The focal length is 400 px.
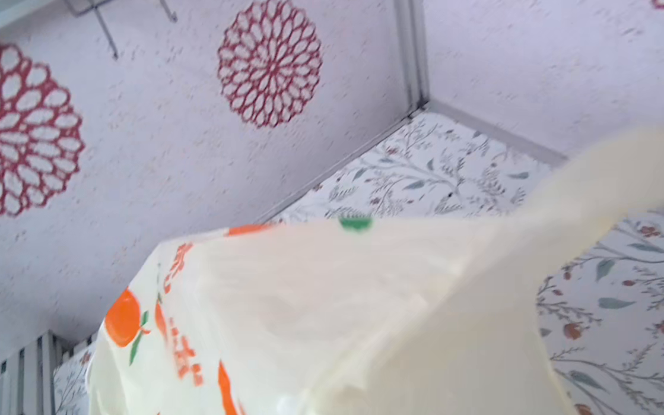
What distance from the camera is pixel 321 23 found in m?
0.622

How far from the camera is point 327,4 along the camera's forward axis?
614mm

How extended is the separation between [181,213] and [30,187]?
0.650 feet

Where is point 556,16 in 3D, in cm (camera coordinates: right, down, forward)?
(25.9, -20.5, 49.7)

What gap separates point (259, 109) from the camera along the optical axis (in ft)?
2.047

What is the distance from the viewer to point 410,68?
2.395 ft

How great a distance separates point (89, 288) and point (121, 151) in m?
0.215

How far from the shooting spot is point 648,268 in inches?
16.58

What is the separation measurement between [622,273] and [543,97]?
9.57 inches

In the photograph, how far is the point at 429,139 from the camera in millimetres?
668

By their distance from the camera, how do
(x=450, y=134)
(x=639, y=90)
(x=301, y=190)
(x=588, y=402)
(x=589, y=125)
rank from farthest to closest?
(x=301, y=190)
(x=450, y=134)
(x=589, y=125)
(x=639, y=90)
(x=588, y=402)

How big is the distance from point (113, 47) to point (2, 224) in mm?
266

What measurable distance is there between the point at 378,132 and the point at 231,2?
335 mm

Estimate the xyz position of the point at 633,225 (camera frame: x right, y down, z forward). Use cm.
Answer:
(33.1, 2.1, 45.8)

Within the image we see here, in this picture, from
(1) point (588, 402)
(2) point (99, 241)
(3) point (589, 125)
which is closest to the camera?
(1) point (588, 402)

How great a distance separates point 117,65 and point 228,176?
21.1 cm

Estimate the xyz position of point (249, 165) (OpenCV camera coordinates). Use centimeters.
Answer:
(-13.7, -6.1, 65.2)

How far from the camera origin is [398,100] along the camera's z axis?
0.760 meters

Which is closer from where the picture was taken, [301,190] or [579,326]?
[579,326]

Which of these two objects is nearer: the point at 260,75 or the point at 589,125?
the point at 589,125

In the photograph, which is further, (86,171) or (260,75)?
(260,75)

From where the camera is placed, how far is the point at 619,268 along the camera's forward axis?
42.8 centimetres

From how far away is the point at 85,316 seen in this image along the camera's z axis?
0.607 metres
